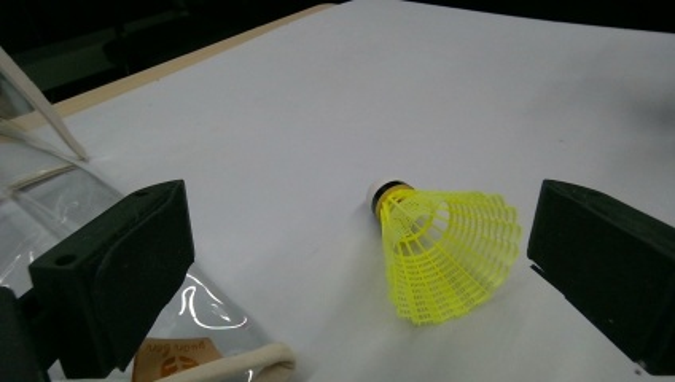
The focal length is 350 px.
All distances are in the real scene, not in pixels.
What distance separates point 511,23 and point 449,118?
0.275 m

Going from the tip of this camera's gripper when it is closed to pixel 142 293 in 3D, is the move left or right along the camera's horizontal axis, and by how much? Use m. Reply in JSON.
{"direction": "left", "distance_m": 0.050}

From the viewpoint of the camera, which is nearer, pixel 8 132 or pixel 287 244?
pixel 287 244

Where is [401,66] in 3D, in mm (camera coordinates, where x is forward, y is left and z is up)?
(370, -69, 134)

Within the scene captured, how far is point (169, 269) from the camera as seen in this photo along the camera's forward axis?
0.080 m

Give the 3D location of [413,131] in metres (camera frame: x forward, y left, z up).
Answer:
(0.277, -0.060, 0.048)

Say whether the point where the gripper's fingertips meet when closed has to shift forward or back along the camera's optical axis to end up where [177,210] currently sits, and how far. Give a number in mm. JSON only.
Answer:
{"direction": "back", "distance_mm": 27}

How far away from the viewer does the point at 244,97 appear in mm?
332

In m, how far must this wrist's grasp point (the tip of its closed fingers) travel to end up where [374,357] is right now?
0.079

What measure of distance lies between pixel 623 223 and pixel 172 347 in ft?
0.473

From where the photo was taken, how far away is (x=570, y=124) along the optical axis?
0.275 meters

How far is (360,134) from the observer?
0.907 ft

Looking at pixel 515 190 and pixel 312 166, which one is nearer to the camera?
pixel 515 190

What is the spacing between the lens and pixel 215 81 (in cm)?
36.0

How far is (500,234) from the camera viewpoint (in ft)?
0.527

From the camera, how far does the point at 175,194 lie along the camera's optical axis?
0.085 m

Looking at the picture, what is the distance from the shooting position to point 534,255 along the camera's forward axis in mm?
90

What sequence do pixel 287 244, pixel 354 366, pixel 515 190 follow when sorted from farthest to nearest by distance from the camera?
pixel 515 190 > pixel 287 244 > pixel 354 366

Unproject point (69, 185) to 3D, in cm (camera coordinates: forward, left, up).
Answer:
(24.1, 18.9, 0.4)

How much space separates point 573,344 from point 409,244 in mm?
84

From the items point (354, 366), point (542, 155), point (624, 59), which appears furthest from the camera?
point (624, 59)

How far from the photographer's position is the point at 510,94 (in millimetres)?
316

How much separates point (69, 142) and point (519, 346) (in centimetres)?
31.8

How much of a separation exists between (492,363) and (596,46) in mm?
407

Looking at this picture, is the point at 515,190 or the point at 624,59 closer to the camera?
the point at 515,190

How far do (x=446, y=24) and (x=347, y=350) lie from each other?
454 mm

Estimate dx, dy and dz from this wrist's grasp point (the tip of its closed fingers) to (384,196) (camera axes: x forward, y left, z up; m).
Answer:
(0.076, -0.015, -0.001)
